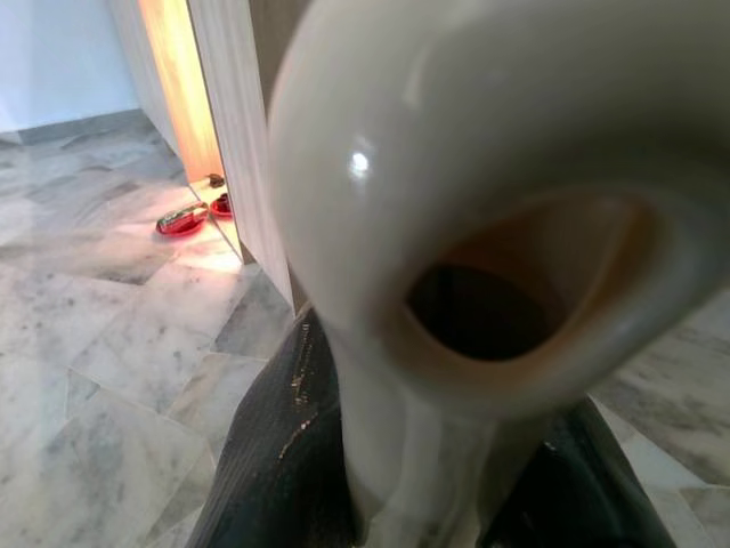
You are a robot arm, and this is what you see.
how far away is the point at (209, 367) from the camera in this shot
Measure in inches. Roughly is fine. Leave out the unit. 41
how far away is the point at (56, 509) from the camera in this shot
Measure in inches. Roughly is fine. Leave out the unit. 32
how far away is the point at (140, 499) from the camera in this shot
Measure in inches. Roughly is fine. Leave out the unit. 32
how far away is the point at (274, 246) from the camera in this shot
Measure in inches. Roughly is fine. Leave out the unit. 40
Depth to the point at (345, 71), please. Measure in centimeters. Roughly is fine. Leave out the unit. 6
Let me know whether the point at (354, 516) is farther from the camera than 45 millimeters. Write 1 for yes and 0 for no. 1
